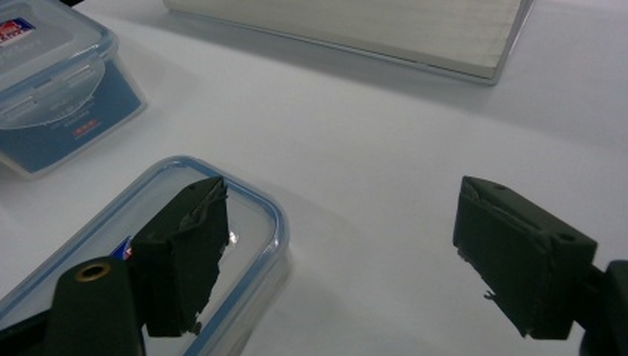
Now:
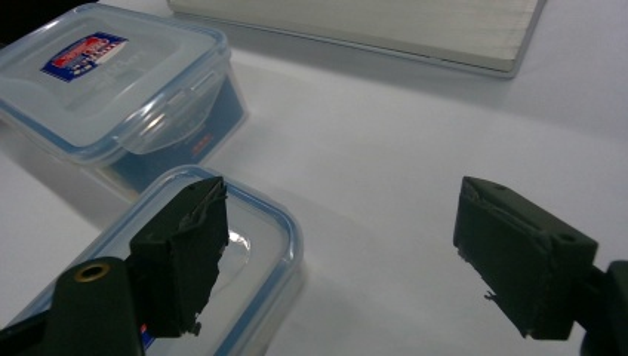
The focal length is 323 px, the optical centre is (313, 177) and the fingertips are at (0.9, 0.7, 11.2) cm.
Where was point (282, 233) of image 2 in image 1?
[268, 221]
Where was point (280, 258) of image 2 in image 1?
[266, 246]
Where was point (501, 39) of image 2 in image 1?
[484, 48]
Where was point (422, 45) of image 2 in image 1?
[410, 50]
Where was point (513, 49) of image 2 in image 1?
[494, 58]
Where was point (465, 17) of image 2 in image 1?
[451, 25]
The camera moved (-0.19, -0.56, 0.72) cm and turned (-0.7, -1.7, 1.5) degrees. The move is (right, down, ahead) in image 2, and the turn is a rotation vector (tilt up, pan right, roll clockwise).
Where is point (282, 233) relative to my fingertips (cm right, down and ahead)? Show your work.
Same point in image 1: (268, 221)
Lens distortion: small
With the camera's turn undone = (268, 221) rotated by (0.7, 1.7, -1.5) degrees = (279, 218)
Disparity in y = 218 − 233 = -15 px
Pixels from centre = 218 − 177 = 41 px
Depth = (focal length × move down − pixels from centre × move ahead) ÷ disparity = (323 × (-0.56) − 41 × 0.72) ÷ (-15) = (-180.88 − 29.52) ÷ (-15) = -210.4 ÷ (-15) = 14.0 cm
Right of the camera = (x − centre x) × depth ÷ focal length = (282 − 313) × 14.0 ÷ 323 = -1.3 cm
Down from the camera = (y − centre y) × depth ÷ focal length = (233 − 177) × 14.0 ÷ 323 = 2.4 cm
From the fingertips = (right, down, depth) − fingertips = (-1.3, 2.4, 14.0) − (0.9, 0.7, 11.2) = (-2.2, 1.7, 2.8) cm
If I closed now, would that point be between the fingertips? no
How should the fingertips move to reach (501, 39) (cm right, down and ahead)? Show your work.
Same point in image 1: (484, 48)
Lens distortion: small
With the camera's turn undone = (484, 48) rotated by (0.7, 1.7, -1.5) degrees = (494, 37)
Disparity in x = 494 − 501 = -7 px, too small to triangulate
Estimated depth ≈ 24.7 cm
Right of the camera ≈ 14.5 cm
Down from the camera ≈ -10.7 cm
From the fingertips = (right, down, depth) − fingertips = (14.5, -10.7, 24.7) − (0.9, 0.7, 11.2) = (13.6, -11.4, 13.5) cm
If I closed now, would that point be between the fingertips? no
